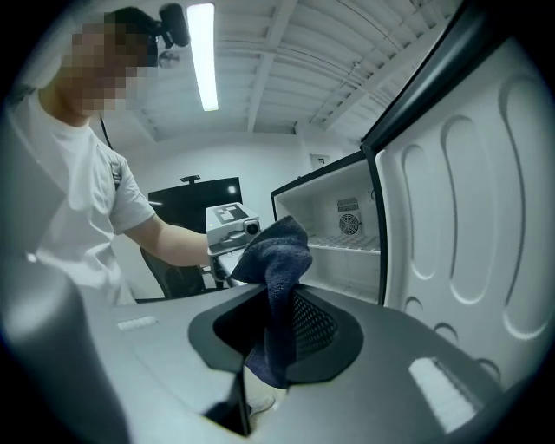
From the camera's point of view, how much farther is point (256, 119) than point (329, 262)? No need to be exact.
roughly 145 cm

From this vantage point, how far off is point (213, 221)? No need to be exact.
roughly 19 cm

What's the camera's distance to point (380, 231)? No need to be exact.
roughly 17 cm

